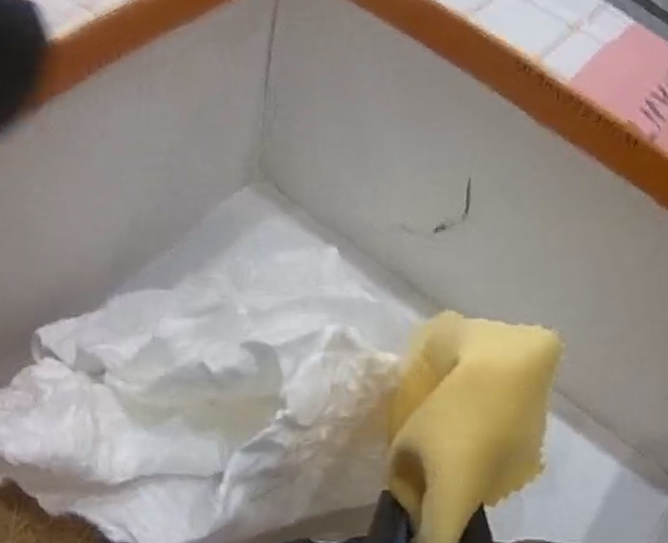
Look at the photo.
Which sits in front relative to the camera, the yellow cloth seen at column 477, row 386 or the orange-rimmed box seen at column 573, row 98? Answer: The yellow cloth
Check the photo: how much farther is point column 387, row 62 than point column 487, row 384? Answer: 0.090 metres
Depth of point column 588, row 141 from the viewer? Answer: 0.178 metres
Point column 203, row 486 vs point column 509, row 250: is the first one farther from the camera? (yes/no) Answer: No
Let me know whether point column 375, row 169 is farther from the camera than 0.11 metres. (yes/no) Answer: Yes
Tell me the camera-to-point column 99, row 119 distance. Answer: 0.188 metres
